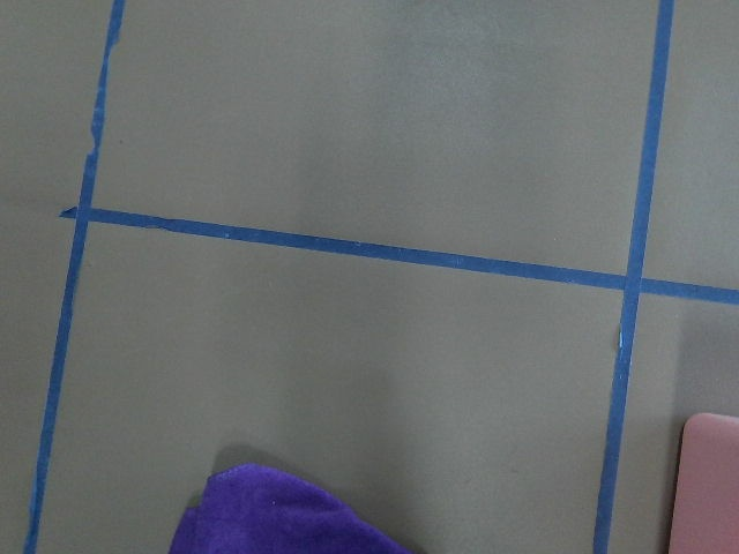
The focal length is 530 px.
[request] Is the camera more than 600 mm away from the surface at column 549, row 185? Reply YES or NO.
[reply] NO
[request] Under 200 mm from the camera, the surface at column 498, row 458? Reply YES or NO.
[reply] NO
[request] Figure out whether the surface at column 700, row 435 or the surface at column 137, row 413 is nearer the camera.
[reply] the surface at column 700, row 435
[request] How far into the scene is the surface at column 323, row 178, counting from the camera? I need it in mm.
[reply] around 391 mm
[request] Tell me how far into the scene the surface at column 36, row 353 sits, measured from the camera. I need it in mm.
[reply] around 403 mm
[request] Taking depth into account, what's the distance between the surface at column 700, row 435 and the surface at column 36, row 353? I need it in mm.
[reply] around 468 mm
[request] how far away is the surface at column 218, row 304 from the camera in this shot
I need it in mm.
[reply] around 393 mm
